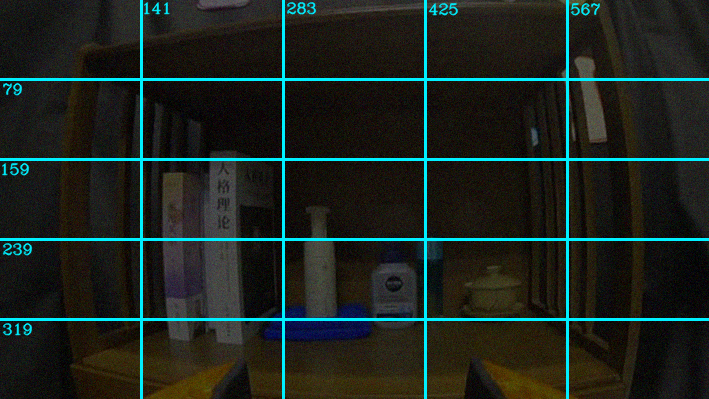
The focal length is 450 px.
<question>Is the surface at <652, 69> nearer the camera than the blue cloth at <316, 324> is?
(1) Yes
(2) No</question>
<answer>2</answer>
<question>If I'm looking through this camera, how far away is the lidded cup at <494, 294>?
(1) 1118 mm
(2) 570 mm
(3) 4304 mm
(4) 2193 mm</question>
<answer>2</answer>
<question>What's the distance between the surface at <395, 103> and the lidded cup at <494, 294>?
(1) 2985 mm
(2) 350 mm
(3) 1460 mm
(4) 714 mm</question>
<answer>2</answer>
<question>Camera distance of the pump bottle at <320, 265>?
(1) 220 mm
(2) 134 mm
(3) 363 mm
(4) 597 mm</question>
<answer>4</answer>
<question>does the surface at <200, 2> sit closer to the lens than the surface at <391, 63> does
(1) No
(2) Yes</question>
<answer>1</answer>
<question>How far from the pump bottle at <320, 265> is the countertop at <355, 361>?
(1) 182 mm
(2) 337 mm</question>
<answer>1</answer>
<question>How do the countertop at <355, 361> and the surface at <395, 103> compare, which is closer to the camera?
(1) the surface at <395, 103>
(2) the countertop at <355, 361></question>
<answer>2</answer>
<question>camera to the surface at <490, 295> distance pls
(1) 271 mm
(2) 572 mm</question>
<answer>2</answer>
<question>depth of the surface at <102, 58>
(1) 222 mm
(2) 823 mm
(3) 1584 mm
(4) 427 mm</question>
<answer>4</answer>
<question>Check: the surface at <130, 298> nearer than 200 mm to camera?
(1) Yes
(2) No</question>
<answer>2</answer>
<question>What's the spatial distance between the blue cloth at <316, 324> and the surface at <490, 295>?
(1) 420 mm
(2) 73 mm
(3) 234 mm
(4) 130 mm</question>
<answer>3</answer>
